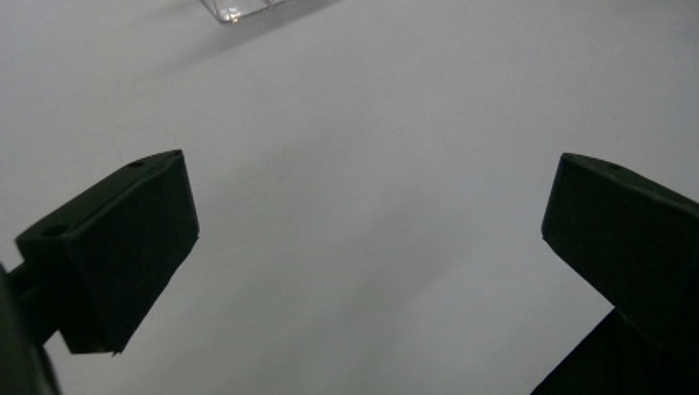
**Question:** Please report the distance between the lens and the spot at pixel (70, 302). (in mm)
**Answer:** 57

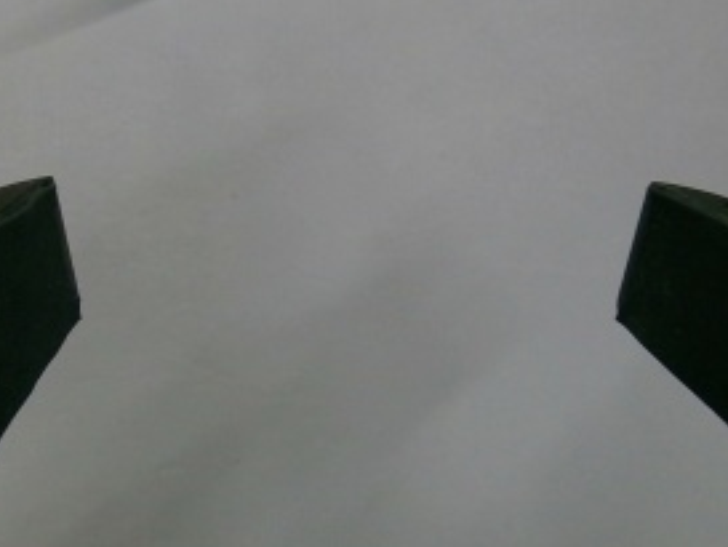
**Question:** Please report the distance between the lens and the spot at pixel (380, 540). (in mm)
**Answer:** 145

